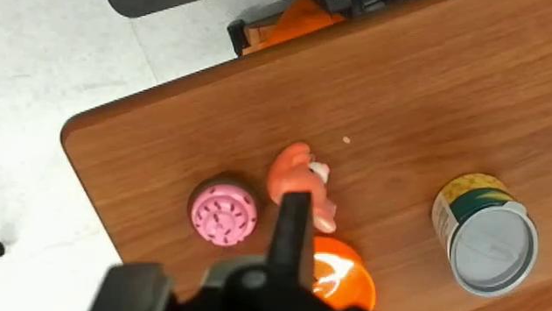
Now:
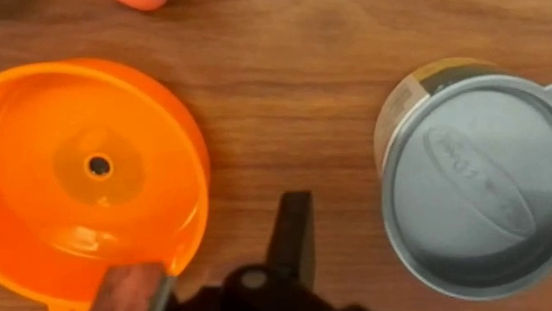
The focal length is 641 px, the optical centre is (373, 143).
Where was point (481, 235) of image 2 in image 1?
[495, 266]
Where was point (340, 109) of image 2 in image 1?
[411, 216]
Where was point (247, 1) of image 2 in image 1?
[353, 186]
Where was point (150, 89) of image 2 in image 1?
[332, 248]
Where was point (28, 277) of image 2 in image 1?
out of view
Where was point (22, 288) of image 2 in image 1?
out of view
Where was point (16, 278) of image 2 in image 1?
out of view
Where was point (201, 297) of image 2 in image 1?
on the gripper
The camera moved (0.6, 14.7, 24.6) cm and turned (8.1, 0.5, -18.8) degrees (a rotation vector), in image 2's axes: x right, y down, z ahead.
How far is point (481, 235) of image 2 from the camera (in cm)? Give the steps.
In image 1: (495, 266)
Lens distortion: small
Without the rotation = (495, 266) rotated by (-8.1, -0.5, 18.8) degrees = (431, 395)
Parallax in y = 395 - 235 = 160 px
Pixels from centre = 395 - 143 = 252 px
Depth = (focal length * move down - pixels from centre * move ahead) / parallax = (641 * 14.7 - 252 * 24.6) / 160 = (9422.7 - 6199.2) / 160 = 3223.5 / 160 = 20.1 cm
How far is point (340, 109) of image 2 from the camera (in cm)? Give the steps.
In image 1: (411, 216)
Lens distortion: small
Without the rotation = (411, 216) rotated by (-8.1, -0.5, 18.8) degrees = (365, 316)
Parallax in y = 316 - 109 = 207 px
Pixels from centre = 316 - 143 = 173 px
Depth = (focal length * move down - pixels from centre * move ahead) / parallax = (641 * 14.7 - 173 * 24.6) / 207 = (9422.7 - 4255.8) / 207 = 5166.9 / 207 = 25.0 cm
